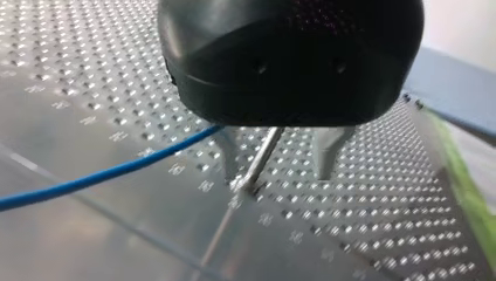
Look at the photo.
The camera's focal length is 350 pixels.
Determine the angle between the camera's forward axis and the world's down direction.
65 deg
